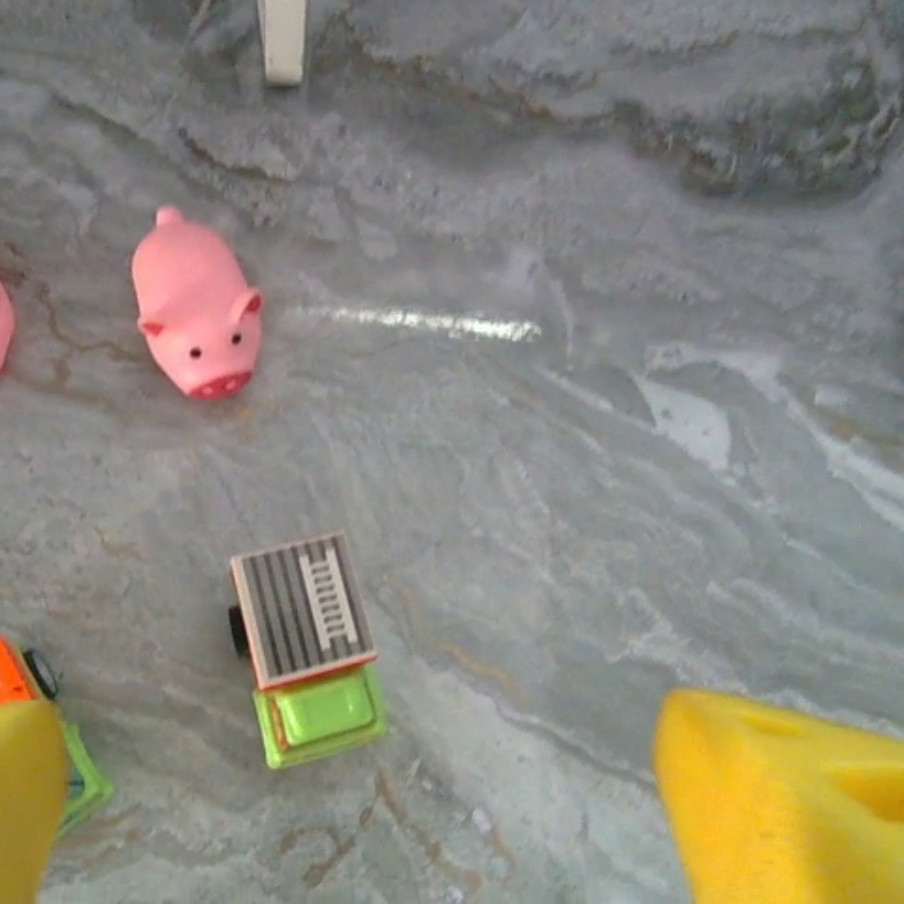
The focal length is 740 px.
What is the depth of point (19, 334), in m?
0.207
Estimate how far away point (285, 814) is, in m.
0.178
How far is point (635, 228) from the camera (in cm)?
24.3
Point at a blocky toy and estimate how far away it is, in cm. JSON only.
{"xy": [298, 620], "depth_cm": 15.7}
